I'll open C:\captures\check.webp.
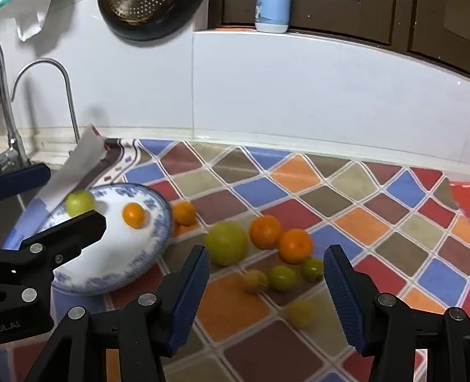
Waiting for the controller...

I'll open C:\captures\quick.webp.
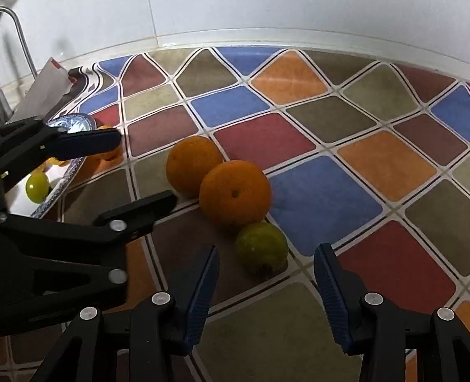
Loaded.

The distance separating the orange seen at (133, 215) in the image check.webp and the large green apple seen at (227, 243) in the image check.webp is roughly 140 millimeters.
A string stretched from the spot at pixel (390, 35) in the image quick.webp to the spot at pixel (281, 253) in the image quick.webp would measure 291 millimeters.
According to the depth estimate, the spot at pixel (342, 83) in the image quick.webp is 255 millimeters from the camera.
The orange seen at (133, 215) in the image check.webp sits 327 millimeters from the camera.
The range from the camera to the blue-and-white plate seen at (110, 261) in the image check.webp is 283 millimeters.
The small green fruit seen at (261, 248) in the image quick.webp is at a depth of 127 millimeters.
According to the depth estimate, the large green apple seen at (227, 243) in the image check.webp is 275 millimeters from the camera.
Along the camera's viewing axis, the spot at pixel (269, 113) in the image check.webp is 445 millimeters out.
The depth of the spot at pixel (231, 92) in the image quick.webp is 284 millimeters.
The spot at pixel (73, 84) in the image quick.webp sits 390 millimeters from the camera.
